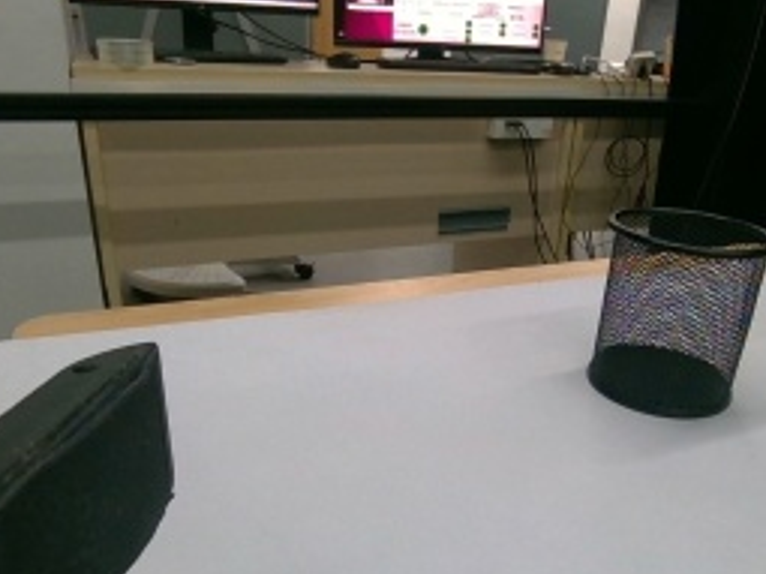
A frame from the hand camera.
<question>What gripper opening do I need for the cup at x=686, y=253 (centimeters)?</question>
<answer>7.6cm, roughly.</answer>
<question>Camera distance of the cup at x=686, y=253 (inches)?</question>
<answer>Somewhere near 12.7in.</answer>
